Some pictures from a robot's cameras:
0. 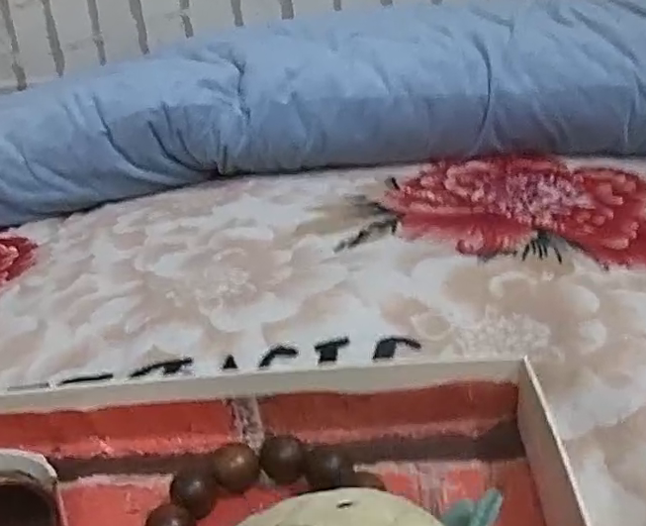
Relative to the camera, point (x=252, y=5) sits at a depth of 96.1cm.
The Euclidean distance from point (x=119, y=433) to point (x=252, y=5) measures 86.6cm.
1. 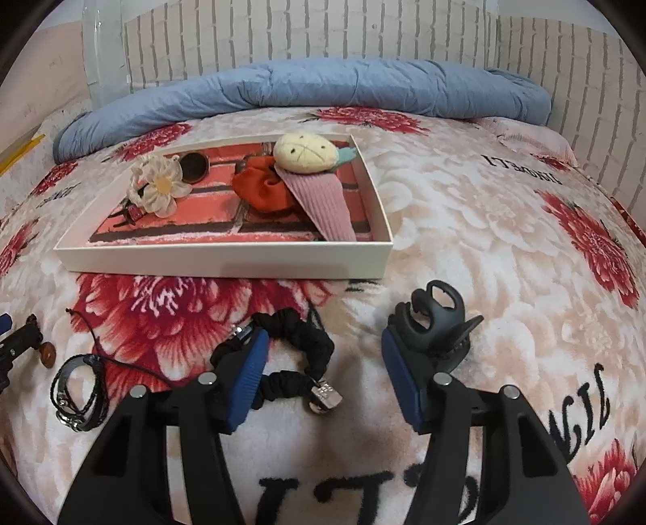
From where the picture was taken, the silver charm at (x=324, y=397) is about 11.3cm away.
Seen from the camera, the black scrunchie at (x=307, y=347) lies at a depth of 13.3cm.
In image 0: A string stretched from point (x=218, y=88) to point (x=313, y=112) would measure 10.8cm.
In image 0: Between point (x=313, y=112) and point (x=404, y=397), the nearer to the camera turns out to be point (x=404, y=397).
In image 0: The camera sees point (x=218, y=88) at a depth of 61.8cm.
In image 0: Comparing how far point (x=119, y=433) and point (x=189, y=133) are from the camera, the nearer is point (x=119, y=433).
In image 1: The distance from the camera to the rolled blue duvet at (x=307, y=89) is 56.0cm.
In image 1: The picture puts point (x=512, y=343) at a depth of 13.0cm.
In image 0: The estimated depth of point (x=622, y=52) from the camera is 57.1cm.
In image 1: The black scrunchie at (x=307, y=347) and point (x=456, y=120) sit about 82.5cm from each other.
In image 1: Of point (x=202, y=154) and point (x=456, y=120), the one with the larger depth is point (x=456, y=120).
